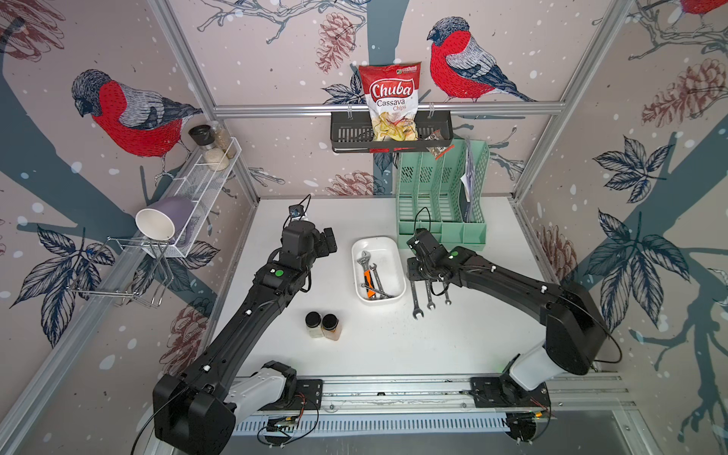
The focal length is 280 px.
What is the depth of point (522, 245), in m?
1.07
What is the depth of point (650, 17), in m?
0.67
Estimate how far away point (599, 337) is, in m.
0.46
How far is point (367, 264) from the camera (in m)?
1.00
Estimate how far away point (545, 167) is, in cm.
110.5
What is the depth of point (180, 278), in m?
0.82
